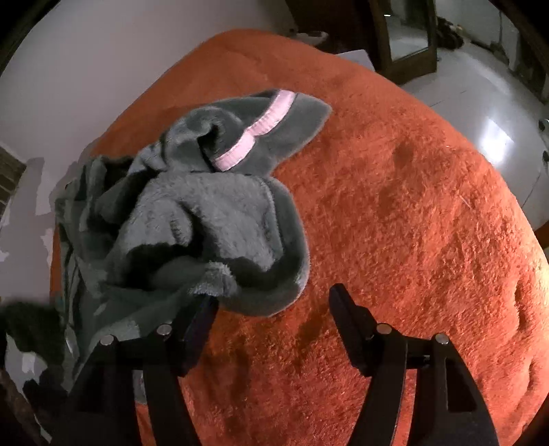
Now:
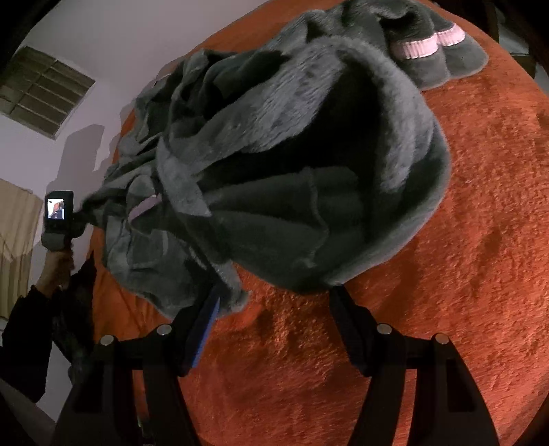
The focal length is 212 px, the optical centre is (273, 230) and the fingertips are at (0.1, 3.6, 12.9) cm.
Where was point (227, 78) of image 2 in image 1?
[107, 212]
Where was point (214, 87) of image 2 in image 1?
[103, 217]
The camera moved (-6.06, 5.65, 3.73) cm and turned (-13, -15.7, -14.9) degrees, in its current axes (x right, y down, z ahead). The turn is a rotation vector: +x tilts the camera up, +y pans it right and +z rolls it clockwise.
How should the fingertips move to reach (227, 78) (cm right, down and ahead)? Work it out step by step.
Match in image 1: (107, 212)
Lens distortion: too large to triangulate
Depth ≈ 16.8 cm
Right of the camera ≈ -4.6 cm
Down from the camera ≈ -15.2 cm
From the fingertips = (right, down, depth) − fingertips = (-4.6, -15.2, 16.8) − (0.1, 3.6, 12.9) = (-4.7, -18.8, 3.9) cm
Would closing now pinch that exact spot? no
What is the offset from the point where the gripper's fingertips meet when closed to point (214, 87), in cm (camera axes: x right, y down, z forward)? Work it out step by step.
Match in image 1: (103, 217)
Lens distortion: too large to triangulate
Depth ≈ 19.4 cm
Right of the camera ≈ -6.7 cm
Down from the camera ≈ -16.2 cm
From the fingertips = (right, down, depth) − fingertips = (-6.7, -16.2, 19.4) − (0.1, 3.6, 12.9) = (-6.8, -19.8, 6.5) cm
Would closing now pinch that exact spot? no
